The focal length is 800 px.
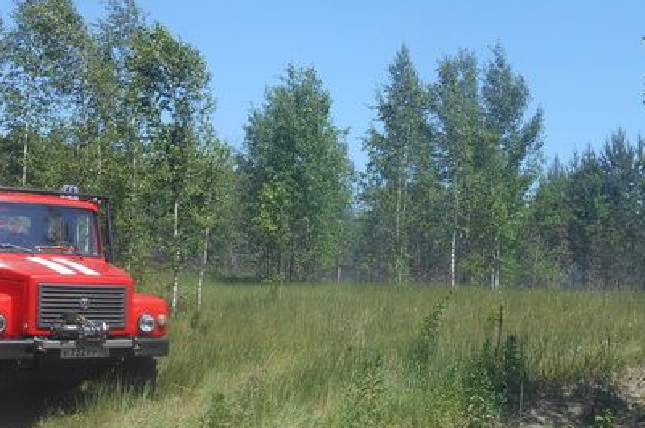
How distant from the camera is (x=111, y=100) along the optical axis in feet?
54.7

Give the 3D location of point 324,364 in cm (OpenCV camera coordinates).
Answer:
(2, 186, 989)

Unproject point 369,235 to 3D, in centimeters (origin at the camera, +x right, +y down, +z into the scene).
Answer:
(303, 144, 5309)

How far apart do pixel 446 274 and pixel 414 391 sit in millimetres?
42783

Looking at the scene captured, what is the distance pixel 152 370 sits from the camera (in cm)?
931

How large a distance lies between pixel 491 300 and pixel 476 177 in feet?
68.7

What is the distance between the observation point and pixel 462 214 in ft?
129

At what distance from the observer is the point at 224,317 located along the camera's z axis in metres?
15.6

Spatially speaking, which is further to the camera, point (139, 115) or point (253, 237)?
point (253, 237)

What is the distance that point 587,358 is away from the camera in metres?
9.83

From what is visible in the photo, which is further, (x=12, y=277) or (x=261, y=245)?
(x=261, y=245)

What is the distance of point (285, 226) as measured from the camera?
3589 centimetres

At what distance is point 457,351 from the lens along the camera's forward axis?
34.0ft

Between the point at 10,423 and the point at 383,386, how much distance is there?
4.21 meters

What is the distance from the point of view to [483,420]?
25.2 ft

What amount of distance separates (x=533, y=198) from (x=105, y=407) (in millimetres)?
35504

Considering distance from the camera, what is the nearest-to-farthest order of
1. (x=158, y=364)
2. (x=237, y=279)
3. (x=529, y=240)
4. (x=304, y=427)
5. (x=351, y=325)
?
(x=304, y=427), (x=158, y=364), (x=351, y=325), (x=237, y=279), (x=529, y=240)

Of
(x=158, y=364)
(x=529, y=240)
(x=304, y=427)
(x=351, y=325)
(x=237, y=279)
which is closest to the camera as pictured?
(x=304, y=427)

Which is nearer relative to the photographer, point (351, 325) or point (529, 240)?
point (351, 325)

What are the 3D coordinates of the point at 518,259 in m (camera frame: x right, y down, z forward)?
(11.47, 2.71, 47.99)

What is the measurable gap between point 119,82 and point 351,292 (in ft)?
26.3

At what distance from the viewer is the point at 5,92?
24.1m

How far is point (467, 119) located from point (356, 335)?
1108 inches
